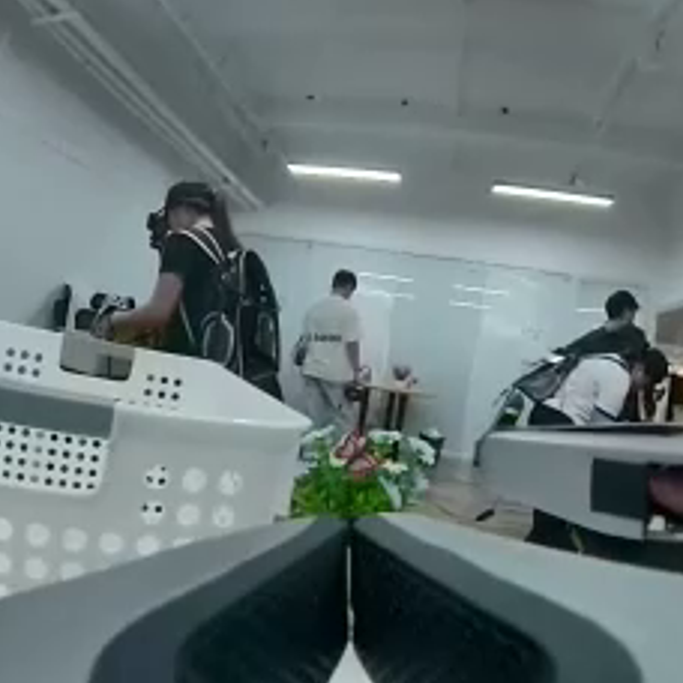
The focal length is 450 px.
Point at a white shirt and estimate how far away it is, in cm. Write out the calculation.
Pixel: (331, 328)
Edge pixels: (331, 298), (331, 378)
Span in pixels = 378 - 298 = 80 px
Real span ≈ 63.7 cm
Depth = focal length × real span / span in pixels = 450 × 63.7 / 80 = 358.3 cm
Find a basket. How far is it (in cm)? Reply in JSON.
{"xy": [151, 459], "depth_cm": 16.8}
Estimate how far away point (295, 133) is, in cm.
542.8
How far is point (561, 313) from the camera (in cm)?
498.9
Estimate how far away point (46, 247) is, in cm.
317.7
